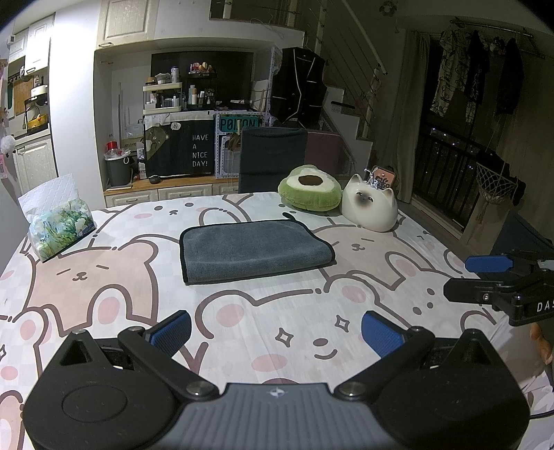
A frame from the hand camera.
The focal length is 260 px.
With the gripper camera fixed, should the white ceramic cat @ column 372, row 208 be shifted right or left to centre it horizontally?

left

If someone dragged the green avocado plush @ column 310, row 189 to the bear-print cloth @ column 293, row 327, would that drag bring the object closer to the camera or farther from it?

closer

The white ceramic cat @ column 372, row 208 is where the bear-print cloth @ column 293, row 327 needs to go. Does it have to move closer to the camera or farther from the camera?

farther

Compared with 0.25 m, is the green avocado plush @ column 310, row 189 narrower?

Yes.

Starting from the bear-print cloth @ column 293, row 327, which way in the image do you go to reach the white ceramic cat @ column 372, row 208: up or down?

up

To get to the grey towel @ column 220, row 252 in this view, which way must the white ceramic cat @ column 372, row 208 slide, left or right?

left

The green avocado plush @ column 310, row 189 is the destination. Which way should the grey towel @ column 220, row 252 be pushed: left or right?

right

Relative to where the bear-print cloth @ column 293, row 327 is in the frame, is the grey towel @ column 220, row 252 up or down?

up

